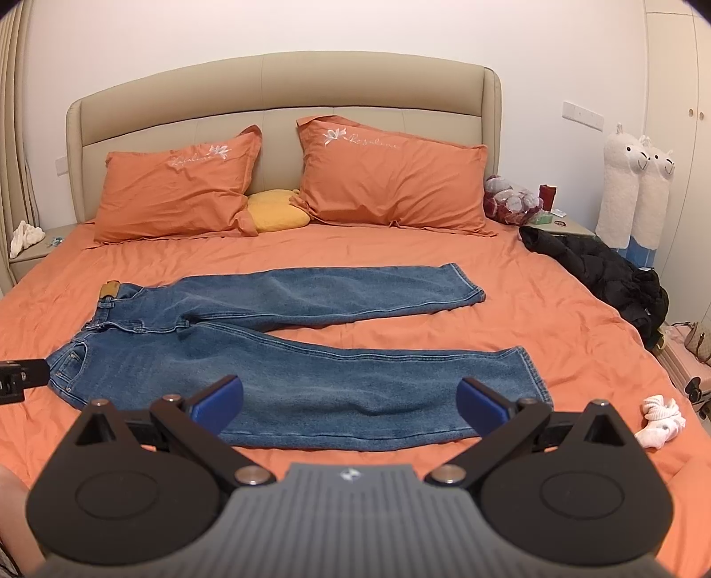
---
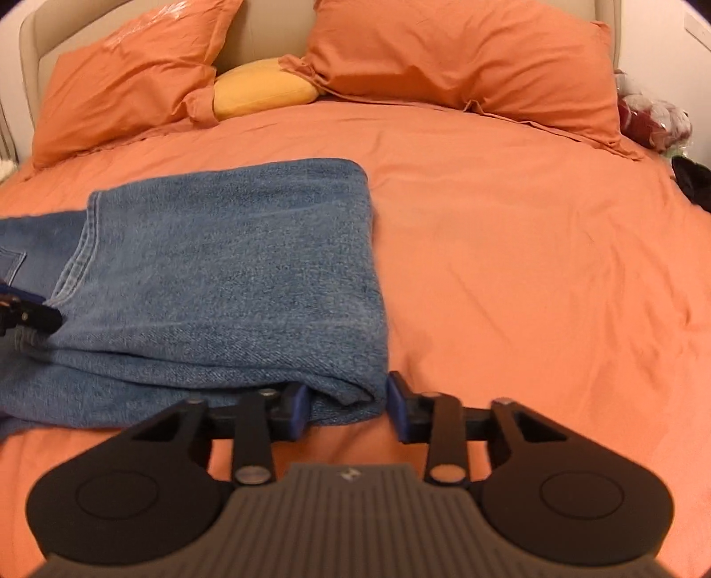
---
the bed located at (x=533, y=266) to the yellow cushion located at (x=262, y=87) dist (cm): 51
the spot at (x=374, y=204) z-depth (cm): 27
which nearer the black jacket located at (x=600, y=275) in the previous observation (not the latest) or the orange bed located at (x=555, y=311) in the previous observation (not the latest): orange bed
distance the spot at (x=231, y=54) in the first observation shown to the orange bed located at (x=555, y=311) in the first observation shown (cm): 138
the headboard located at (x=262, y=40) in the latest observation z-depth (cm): 55
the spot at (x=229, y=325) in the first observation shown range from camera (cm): 55
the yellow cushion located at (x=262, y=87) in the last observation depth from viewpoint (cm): 47
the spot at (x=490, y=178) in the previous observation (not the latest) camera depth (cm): 116
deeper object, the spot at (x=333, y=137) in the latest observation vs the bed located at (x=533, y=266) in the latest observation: spot at (x=333, y=137) in the latest observation
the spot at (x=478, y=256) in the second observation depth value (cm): 22
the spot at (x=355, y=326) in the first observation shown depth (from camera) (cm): 61
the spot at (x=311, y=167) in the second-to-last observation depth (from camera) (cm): 103
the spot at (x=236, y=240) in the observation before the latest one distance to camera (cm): 93
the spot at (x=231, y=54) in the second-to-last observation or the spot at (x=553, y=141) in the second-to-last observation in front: spot at (x=231, y=54) in the second-to-last observation
